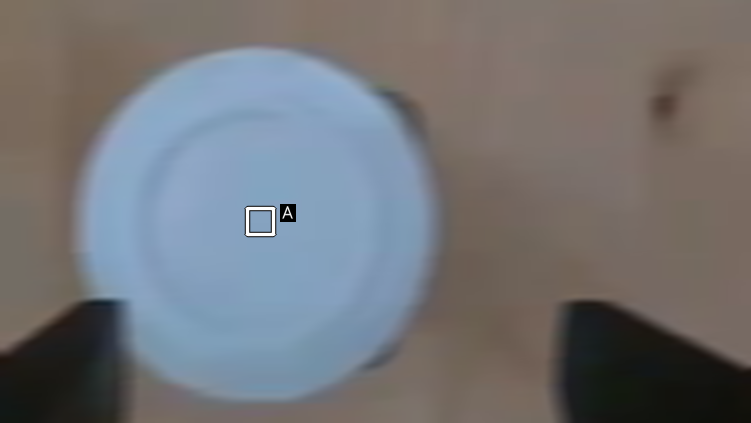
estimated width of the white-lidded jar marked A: 0.044 m.
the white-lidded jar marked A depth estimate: 0.130 m.
